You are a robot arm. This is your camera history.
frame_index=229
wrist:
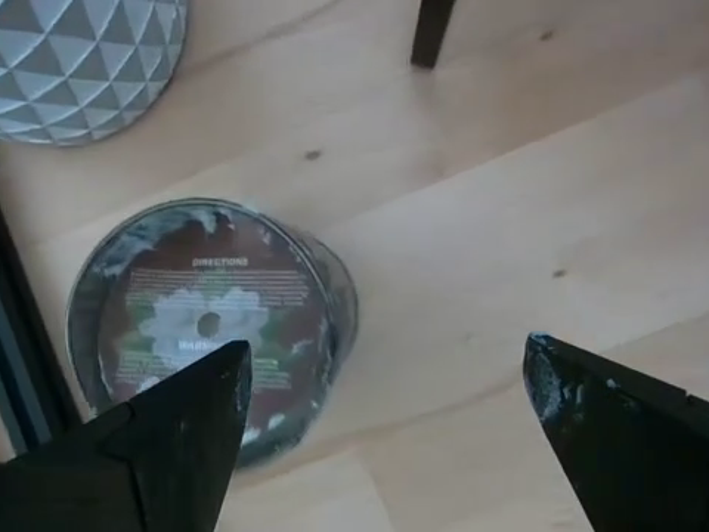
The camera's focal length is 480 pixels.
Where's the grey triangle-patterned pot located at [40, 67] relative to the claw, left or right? Left.
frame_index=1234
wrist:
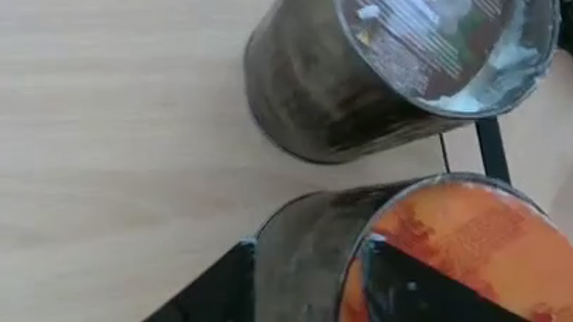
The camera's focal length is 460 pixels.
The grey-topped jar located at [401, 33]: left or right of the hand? Right.
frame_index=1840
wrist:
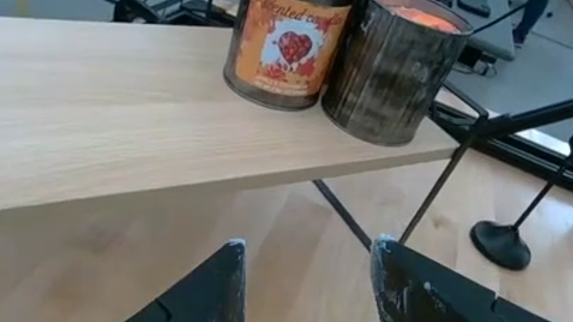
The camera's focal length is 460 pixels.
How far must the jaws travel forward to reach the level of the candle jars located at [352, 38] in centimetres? ~22.4 cm.
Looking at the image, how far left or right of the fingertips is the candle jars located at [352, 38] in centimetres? 4.9 cm to the right.
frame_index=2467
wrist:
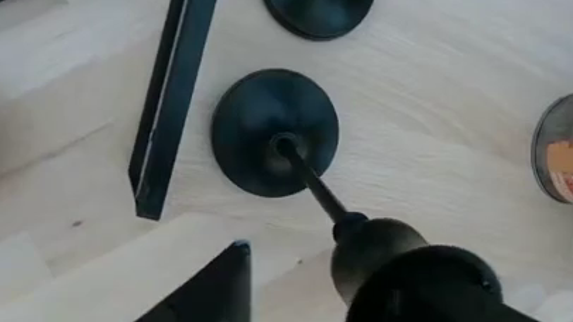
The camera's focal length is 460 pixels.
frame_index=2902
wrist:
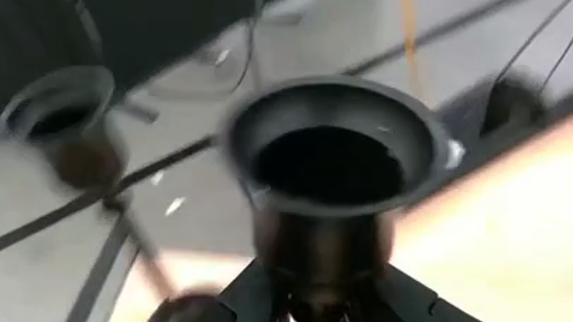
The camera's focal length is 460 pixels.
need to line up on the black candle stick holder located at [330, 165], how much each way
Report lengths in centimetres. 0.4 cm to the right, 2.6 cm up.
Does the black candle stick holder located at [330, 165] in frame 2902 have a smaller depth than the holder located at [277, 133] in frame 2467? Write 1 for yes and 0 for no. 1
